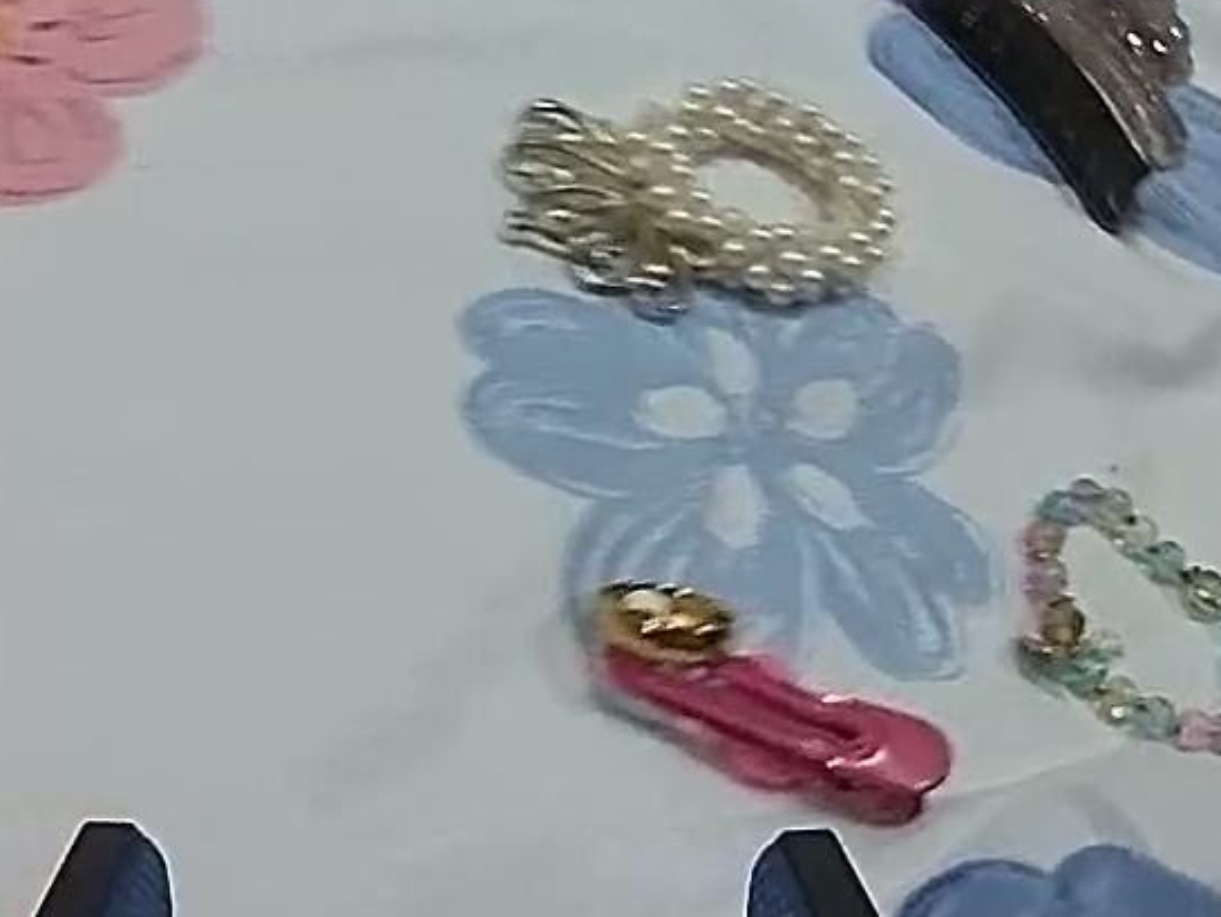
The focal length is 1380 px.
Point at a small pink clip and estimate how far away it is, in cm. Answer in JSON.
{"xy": [663, 647], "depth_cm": 21.3}
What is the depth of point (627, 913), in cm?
19.2
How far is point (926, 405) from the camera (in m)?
0.269
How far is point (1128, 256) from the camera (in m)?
0.322
